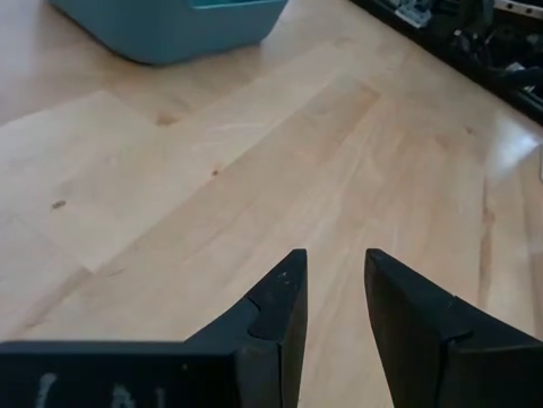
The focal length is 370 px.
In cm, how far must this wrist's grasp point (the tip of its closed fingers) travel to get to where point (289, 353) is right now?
4.3

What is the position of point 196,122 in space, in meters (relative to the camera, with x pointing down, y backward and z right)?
(-0.053, -0.247, -0.049)

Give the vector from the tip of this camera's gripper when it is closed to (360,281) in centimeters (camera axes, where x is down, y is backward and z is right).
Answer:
(2.4, -9.5, 3.2)

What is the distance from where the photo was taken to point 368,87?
397 mm

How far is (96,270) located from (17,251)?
0.029 metres

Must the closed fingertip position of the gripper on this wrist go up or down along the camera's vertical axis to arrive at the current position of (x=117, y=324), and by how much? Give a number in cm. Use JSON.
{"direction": "down", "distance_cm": 2.6}

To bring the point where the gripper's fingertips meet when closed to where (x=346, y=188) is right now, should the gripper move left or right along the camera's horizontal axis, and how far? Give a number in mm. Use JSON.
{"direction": "right", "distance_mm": 35}

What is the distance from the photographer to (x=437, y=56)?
23.43 inches

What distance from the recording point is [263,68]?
1.098ft

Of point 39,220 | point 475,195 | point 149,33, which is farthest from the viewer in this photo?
point 475,195

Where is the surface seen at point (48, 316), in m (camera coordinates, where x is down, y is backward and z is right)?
(0.041, -0.137, -0.080)

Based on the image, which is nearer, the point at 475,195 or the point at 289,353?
the point at 289,353

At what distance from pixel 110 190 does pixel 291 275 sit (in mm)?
131

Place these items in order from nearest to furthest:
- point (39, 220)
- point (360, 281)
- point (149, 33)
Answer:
point (39, 220), point (360, 281), point (149, 33)

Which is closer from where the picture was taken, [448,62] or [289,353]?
[289,353]

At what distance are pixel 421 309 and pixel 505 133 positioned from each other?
513 millimetres

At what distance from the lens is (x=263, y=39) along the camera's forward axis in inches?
14.32

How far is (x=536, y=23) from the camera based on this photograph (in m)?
0.373

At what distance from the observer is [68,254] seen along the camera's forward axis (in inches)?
6.13

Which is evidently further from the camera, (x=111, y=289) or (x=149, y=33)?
(x=149, y=33)

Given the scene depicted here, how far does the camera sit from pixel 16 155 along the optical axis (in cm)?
18.0

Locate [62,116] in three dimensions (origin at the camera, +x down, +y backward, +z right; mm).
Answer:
(-48, -207, -113)

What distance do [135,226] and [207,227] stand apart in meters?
0.034

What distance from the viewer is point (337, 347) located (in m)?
0.169

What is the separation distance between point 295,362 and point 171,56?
253 mm

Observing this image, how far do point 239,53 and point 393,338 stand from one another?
0.311 m

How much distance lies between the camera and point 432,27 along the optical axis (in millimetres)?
599
